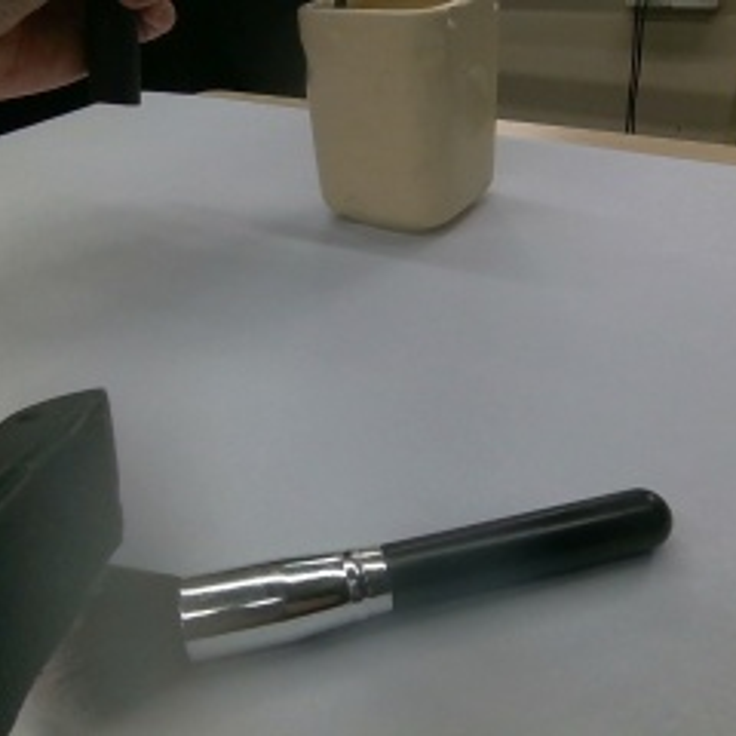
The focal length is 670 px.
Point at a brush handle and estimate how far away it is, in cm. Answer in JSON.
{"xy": [492, 556], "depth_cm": 17.2}
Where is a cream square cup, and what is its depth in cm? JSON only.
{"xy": [400, 53], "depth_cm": 29.9}
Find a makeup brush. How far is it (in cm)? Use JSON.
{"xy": [161, 621], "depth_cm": 17.9}
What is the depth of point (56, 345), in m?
0.30
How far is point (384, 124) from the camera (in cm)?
32.2
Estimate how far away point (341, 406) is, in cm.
24.8
